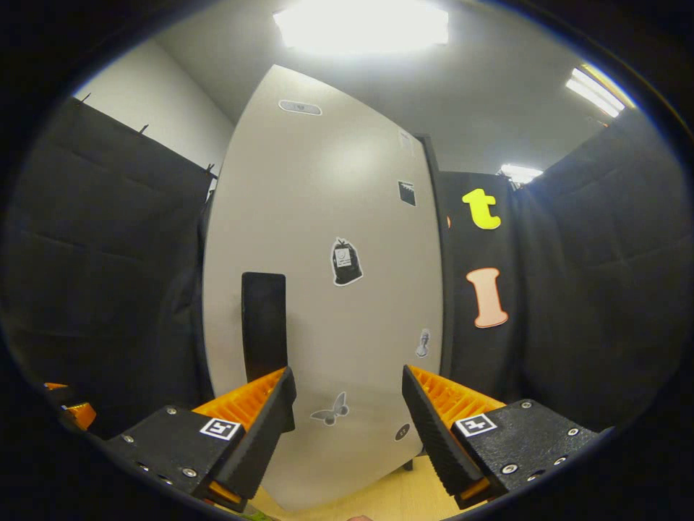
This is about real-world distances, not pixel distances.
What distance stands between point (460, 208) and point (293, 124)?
103.0 cm

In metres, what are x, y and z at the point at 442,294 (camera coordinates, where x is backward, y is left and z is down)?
(-0.362, -0.163, 0.065)

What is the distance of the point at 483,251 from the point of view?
91.0cm

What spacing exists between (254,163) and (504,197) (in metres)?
1.296

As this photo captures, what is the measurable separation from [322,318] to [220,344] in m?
0.095

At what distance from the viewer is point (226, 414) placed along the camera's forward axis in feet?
0.247

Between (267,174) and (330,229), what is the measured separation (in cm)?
8.5

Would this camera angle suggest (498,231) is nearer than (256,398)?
No

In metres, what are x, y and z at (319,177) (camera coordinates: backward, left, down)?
(-0.220, 0.028, -0.096)

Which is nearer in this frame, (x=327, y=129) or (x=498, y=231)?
(x=327, y=129)

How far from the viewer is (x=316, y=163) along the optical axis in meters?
0.221

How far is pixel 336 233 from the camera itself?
226mm

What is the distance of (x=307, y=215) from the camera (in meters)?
0.205

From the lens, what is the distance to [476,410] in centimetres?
7.2

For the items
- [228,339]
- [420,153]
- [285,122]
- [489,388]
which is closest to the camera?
[228,339]

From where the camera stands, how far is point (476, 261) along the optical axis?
2.950 ft

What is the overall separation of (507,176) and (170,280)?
74.47 inches

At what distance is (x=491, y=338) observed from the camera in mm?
763

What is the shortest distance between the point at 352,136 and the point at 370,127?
65 millimetres

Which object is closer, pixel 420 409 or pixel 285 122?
pixel 420 409

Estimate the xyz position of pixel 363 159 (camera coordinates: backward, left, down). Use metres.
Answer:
(-0.274, -0.021, -0.150)

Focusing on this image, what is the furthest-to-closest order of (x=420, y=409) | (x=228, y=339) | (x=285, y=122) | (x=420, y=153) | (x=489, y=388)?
(x=489, y=388), (x=420, y=153), (x=285, y=122), (x=228, y=339), (x=420, y=409)

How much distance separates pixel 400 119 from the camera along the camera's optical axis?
1.813 m
